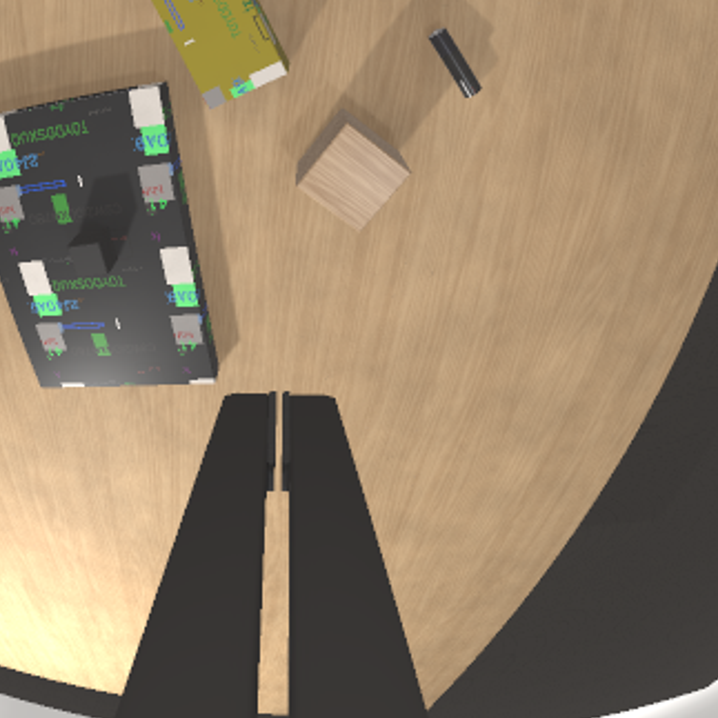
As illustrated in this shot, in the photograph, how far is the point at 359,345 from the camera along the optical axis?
481 mm

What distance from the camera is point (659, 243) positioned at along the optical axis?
447 mm

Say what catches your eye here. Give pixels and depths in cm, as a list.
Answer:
- cube (350, 170): 33.7 cm
- book (92, 190): 35.4 cm
- battery (454, 63): 33.6 cm
- box (218, 25): 27.3 cm

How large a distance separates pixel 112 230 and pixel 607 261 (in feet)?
1.335

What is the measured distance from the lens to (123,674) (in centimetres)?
91.7

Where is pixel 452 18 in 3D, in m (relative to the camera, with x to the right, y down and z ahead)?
(0.071, -0.227, 0.329)

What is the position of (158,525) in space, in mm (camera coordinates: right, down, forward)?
(-230, 203, 617)

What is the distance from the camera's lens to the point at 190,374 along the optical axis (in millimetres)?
458

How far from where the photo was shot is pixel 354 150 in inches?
12.95

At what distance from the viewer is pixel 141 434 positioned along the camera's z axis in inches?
20.75

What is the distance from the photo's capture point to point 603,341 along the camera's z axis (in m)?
0.504

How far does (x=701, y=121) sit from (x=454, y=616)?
723mm

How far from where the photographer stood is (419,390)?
0.516m
